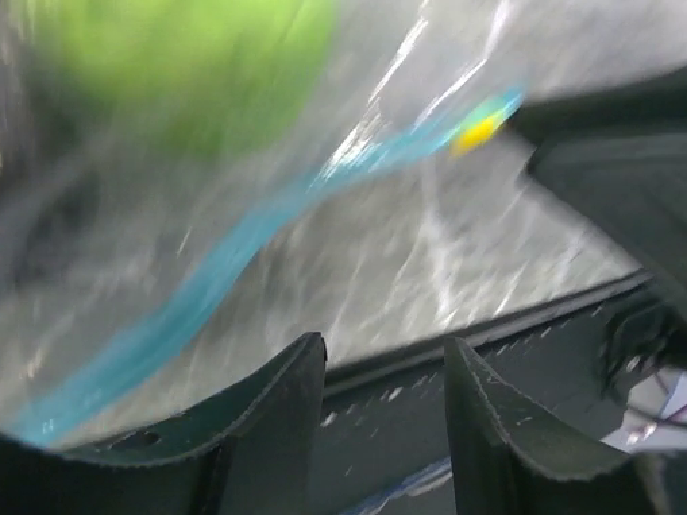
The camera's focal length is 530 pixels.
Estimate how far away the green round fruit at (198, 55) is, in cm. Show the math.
Physical span ~ 8.9 cm
Endpoints: (41, 55), (325, 55)
Span in pixels = 325 - 41 = 284 px
Distance from the camera = focal length * physical span / span in pixels = 530 * 8.9 / 284 = 16.6 cm
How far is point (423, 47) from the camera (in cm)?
22.1
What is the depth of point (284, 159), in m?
0.20
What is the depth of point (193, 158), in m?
0.18
